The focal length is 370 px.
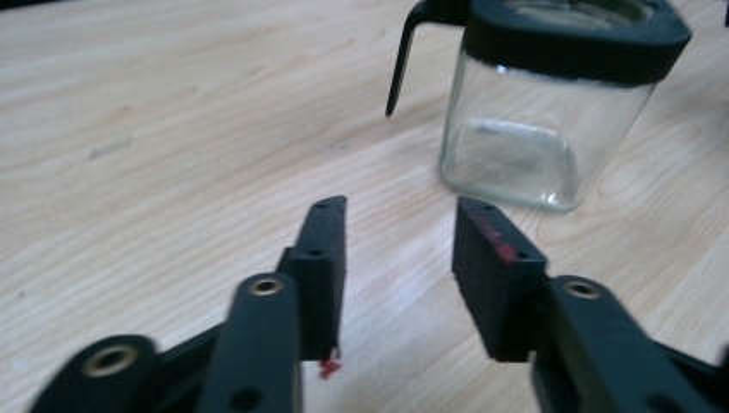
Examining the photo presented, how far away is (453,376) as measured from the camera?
0.13 m

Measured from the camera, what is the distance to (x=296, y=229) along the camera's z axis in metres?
0.17

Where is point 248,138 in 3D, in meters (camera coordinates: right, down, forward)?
(-0.067, -0.040, 0.215)

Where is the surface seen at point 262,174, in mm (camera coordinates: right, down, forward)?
(-53, -17, 194)

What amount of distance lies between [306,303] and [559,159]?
0.13 m

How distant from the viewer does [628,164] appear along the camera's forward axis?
20.3 centimetres

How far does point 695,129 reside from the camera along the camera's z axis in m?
0.23

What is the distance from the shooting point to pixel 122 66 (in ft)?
0.90

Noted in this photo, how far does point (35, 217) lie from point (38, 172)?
1.40 inches

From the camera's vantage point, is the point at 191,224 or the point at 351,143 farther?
the point at 351,143

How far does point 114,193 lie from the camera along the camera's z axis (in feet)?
0.60

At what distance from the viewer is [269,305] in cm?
6.3

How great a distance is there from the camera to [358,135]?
8.61 inches

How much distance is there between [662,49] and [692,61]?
24.7cm

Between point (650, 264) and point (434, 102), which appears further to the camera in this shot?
point (434, 102)

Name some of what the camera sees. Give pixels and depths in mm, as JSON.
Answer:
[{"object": "jar", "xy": [551, 110], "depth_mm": 144}]

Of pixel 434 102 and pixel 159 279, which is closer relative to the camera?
pixel 159 279

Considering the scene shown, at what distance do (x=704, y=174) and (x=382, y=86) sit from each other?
19.1 cm
